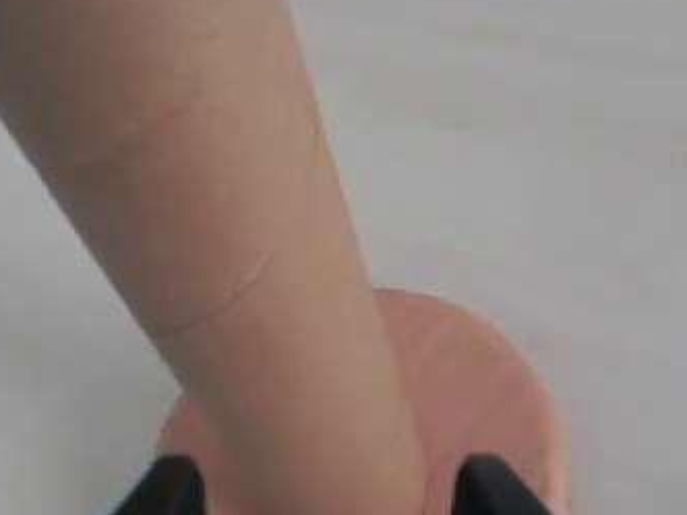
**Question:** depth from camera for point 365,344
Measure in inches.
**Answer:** ~8.9 in

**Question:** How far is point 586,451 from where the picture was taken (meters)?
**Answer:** ~0.318 m

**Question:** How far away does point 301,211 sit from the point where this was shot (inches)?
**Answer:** ~7.1 in

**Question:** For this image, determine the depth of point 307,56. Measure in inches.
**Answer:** ~18.0 in

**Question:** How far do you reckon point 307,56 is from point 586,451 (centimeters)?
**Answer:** ~22.5 cm

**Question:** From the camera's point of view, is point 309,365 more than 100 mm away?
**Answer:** yes

